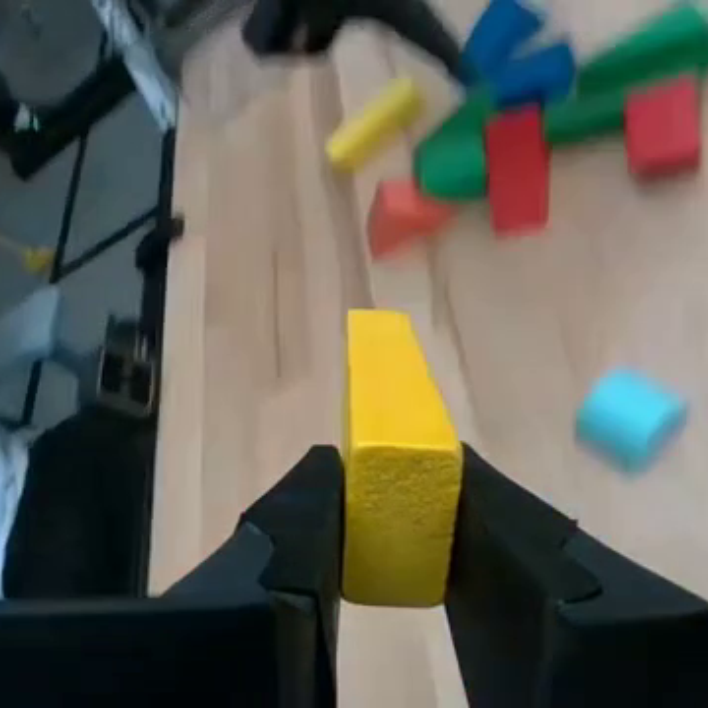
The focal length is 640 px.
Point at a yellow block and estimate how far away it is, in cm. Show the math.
Position in the image: (404, 451)
Endpoints: (345, 459), (461, 459)
Apparent size = 461 − 345 = 116 px
True size ≈ 1.5 cm
Depth = focal length × true size / apparent size = 640 × 1.5 / 116 = 8.3 cm
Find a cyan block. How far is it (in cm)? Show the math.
Position in the image: (632, 415)
Endpoints: (607, 455), (653, 381)
Apparent size = √((653 − 607)² + (455 − 381)²) = 87 px
True size ≈ 3.5 cm
Depth = focal length × true size / apparent size = 640 × 3.5 / 87 = 25.7 cm
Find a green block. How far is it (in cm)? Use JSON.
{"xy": [671, 46], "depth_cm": 30.5}
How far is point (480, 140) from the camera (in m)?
0.356
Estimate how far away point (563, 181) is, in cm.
33.8
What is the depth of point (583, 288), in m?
0.307
